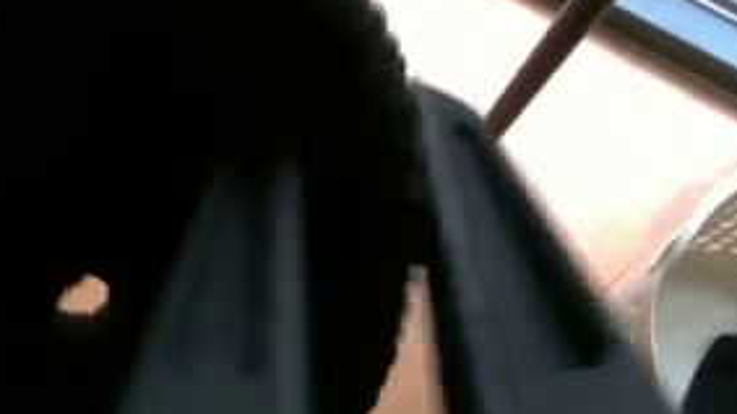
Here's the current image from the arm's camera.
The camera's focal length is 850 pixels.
Tell me the distance from the camera to the spot at (589, 225). Measure in metres. Answer in JSON.
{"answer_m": 1.18}
Tell me the distance from the camera to the spot at (688, 71). Measure in metres. Answer in JSON.
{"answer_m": 1.25}
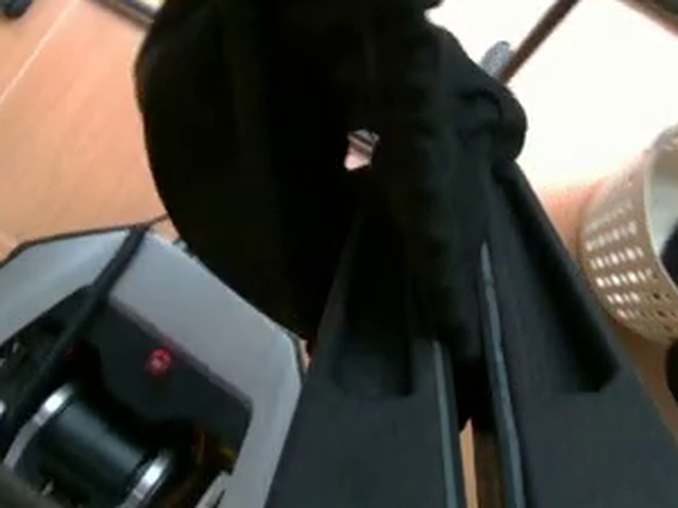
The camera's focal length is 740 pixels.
Tell me the distance from the camera to the spot at (1, 382). Measure in metres. Answer in JSON.
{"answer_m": 0.92}
Tell me the distance from the camera to the spot at (119, 216). Measure in metres. Answer in JSON.
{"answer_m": 1.16}
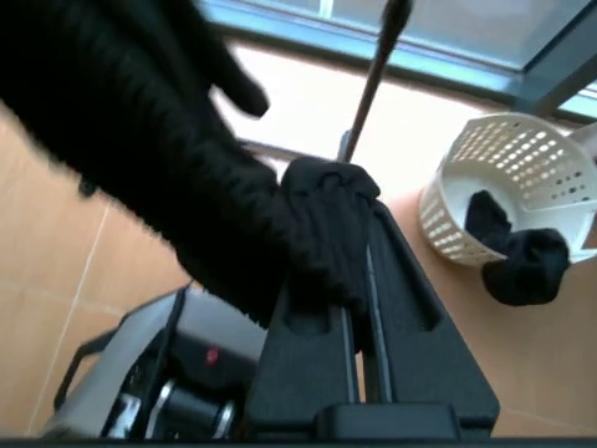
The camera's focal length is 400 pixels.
Tell me the distance from the camera to the spot at (582, 294). Measure in metres. Answer in JSON.
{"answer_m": 1.21}
Tell me the distance from the camera to the spot at (453, 187). Measure in metres. Answer in JSON.
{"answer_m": 1.24}
